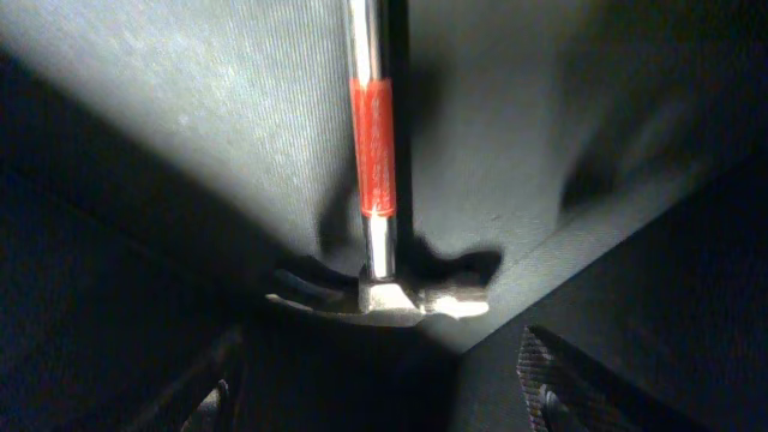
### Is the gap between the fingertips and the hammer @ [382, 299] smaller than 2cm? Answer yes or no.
No

